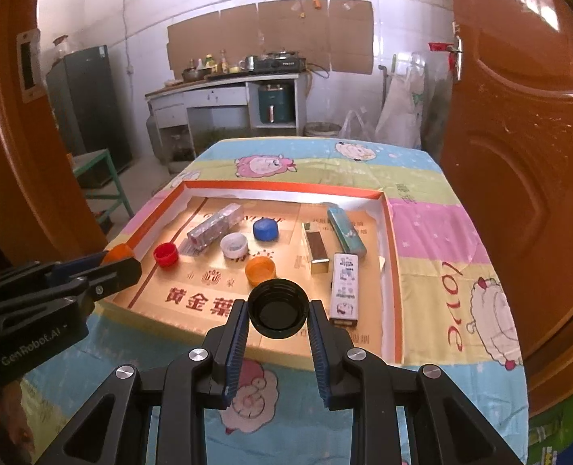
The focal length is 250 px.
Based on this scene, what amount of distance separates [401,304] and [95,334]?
0.302 m

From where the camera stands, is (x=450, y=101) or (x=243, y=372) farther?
(x=450, y=101)

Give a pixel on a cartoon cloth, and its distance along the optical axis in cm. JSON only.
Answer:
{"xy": [446, 248], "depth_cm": 26.9}

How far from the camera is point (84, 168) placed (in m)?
1.054

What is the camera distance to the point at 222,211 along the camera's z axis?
1.014 feet

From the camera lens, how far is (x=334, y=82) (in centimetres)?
166.8

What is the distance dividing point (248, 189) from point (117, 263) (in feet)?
0.792

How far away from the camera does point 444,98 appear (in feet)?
3.652

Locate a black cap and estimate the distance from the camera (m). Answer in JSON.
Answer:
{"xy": [277, 309], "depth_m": 0.120}

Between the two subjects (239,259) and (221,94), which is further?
(221,94)

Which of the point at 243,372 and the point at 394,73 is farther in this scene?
the point at 394,73

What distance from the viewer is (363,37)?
141.5 centimetres

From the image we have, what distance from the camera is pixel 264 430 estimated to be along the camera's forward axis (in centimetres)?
13.7

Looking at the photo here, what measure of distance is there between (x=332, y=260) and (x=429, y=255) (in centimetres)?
12.2

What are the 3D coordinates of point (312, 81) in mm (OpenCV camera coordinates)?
(205, -1173, 1680)

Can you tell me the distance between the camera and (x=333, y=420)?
5.52 inches

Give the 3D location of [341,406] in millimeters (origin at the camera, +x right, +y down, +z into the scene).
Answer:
(18, 55, 64)

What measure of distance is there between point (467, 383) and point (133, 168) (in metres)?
2.883

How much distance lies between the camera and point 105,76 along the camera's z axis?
66.16 inches
